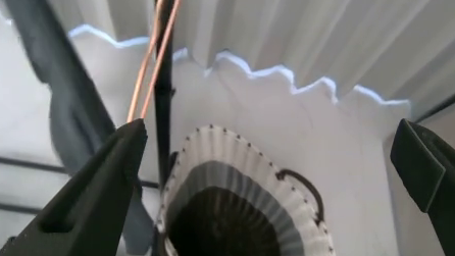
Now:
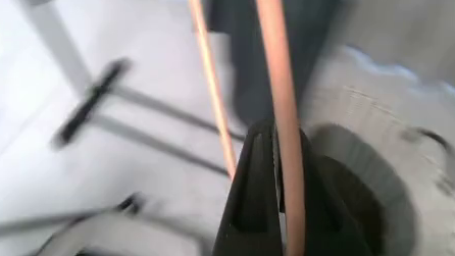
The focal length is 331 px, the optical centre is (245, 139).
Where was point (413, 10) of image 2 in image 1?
[272, 17]
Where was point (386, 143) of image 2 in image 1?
[260, 176]
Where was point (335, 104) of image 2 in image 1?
[201, 149]
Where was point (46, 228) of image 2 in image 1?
out of view
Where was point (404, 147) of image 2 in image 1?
[275, 182]
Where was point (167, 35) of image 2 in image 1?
[10, 72]
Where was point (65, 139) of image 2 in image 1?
out of view
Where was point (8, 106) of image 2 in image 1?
out of view
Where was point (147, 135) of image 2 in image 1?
[7, 203]
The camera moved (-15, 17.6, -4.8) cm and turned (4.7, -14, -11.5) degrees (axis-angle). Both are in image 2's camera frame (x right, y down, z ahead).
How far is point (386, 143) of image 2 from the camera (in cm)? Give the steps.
Same point in image 1: (260, 176)
Lens distortion: small
Corrected for the turn = (260, 176) rotated by (-4.7, 14, 11.5) degrees = (333, 217)
Shift in y = 217 - 143 = 74 px
Pixels from centre = 217 - 139 = 78 px
Depth = (focal length × move down - pixels from centre × move ahead) / shift = (331 × 17.6 - 78 × (-4.8)) / 74 = (5825.6 - (-374.4)) / 74 = 6200 / 74 = 83.8 cm
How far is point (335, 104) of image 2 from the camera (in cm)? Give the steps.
Same point in image 1: (201, 149)
Lens distortion: small
Corrected for the turn = (201, 149) rotated by (-4.7, 14, 11.5) degrees = (278, 175)
Shift in y = 175 - 104 = 71 px
Pixels from centre = 175 - 139 = 36 px
Depth = (focal length × move down - pixels from centre × move ahead) / shift = (331 × 17.6 - 36 × (-4.8)) / 71 = (5825.6 - (-172.8)) / 71 = 5998.4 / 71 = 84.5 cm
